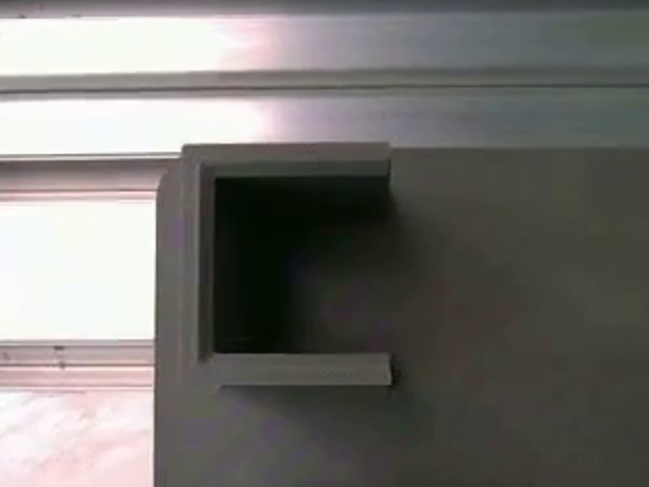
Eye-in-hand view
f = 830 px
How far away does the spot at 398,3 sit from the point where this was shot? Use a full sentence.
The spot at 398,3 has a depth from the camera of 183 millimeters.

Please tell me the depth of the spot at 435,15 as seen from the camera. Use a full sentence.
Relative to the camera, the spot at 435,15 sits at a depth of 182 millimeters.

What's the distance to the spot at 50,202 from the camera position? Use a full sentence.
The camera's distance to the spot at 50,202 comes out to 181 millimeters.

